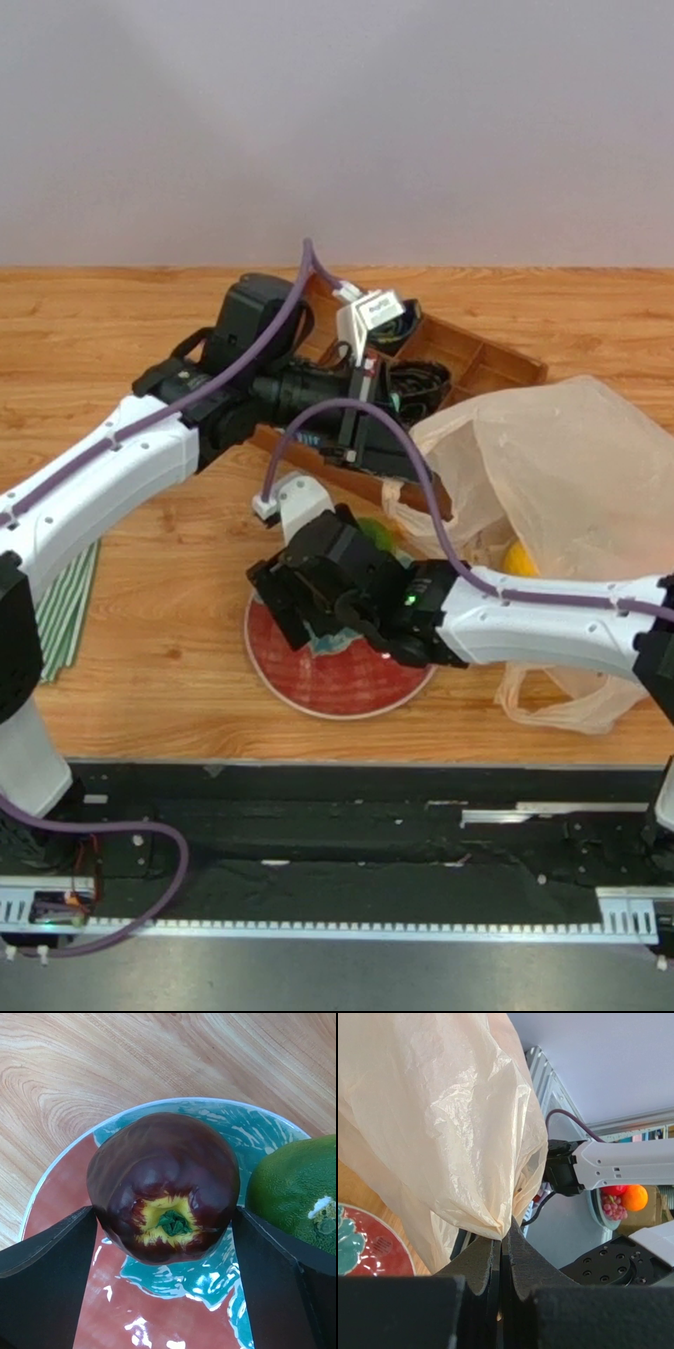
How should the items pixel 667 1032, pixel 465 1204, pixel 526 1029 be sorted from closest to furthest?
1. pixel 465 1204
2. pixel 667 1032
3. pixel 526 1029

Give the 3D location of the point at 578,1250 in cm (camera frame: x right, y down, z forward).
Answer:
(18.7, 17.9, 78.1)

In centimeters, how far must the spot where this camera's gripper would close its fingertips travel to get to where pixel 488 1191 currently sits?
3.6

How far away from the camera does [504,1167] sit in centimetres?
12.1

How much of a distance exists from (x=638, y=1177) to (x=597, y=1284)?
23.7 centimetres

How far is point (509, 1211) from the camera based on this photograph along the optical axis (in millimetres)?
118

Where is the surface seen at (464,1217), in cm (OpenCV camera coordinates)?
(-1.6, 1.4, 11.4)

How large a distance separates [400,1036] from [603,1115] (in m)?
0.786

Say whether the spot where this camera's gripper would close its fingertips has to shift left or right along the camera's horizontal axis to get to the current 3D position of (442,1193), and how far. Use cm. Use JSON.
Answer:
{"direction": "left", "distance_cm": 2.2}

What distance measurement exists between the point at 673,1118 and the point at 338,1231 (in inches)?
29.82

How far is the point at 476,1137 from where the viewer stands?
124 millimetres

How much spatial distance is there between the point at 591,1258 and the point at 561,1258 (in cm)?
49.5

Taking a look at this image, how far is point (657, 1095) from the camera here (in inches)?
28.68

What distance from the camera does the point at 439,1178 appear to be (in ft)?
0.379

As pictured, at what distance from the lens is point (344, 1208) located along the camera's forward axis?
300 millimetres

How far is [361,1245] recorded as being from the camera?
1.054 feet

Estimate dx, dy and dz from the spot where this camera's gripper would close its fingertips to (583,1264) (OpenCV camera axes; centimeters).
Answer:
(6.0, 4.2, 7.8)

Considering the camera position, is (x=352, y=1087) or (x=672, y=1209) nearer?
(x=352, y=1087)

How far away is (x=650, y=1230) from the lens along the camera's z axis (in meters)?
0.235

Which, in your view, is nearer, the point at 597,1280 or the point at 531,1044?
the point at 597,1280

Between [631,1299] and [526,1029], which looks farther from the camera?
[526,1029]

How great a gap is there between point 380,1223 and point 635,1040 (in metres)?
0.604

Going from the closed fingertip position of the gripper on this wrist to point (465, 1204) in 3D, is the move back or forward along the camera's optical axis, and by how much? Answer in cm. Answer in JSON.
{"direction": "back", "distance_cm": 3.6}

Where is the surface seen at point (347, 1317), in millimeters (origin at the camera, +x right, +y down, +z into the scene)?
(-17, 14, 31)

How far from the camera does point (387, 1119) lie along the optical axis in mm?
125

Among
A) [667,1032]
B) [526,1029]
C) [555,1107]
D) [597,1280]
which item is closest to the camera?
[597,1280]
